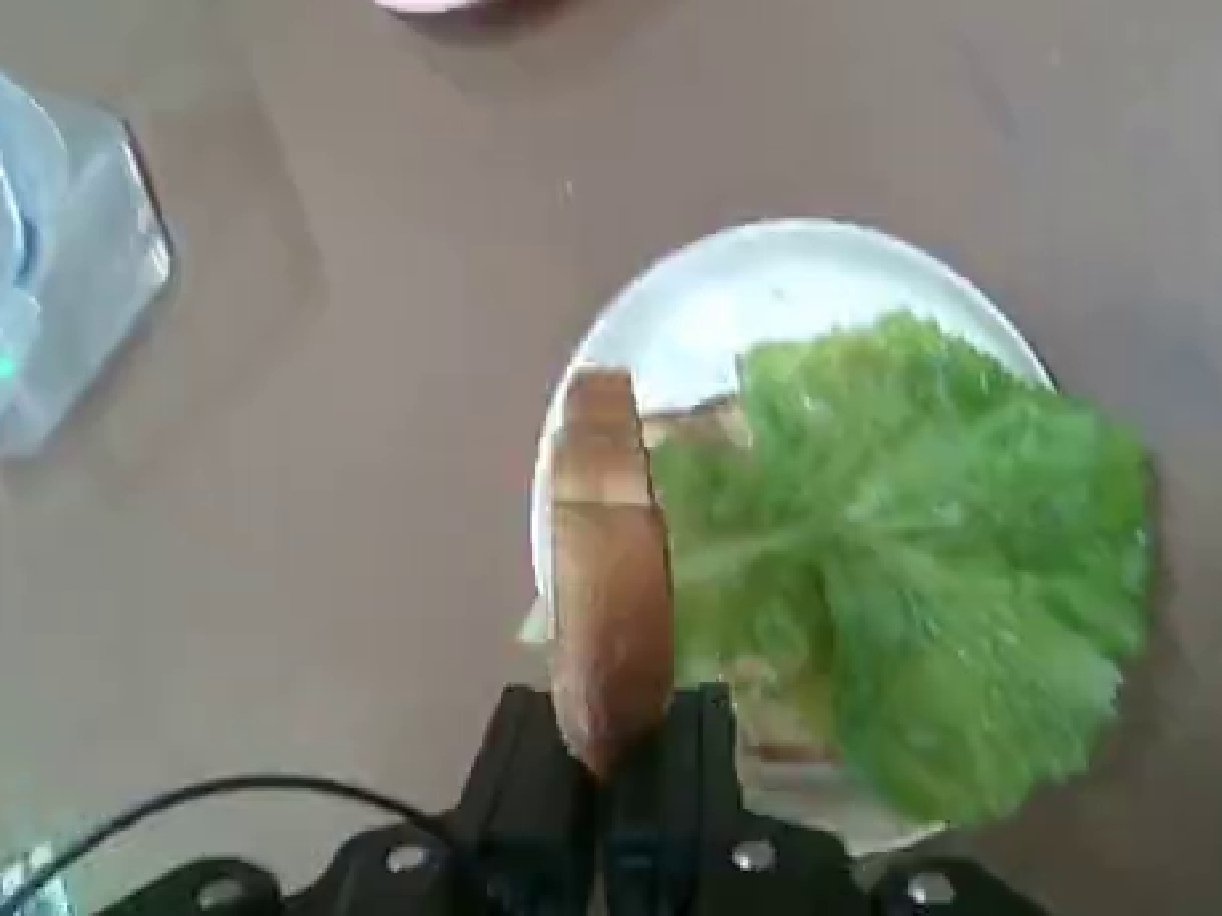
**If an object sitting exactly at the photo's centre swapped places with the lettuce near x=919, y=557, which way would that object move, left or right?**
Right.

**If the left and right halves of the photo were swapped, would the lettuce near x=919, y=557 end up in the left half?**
Yes.

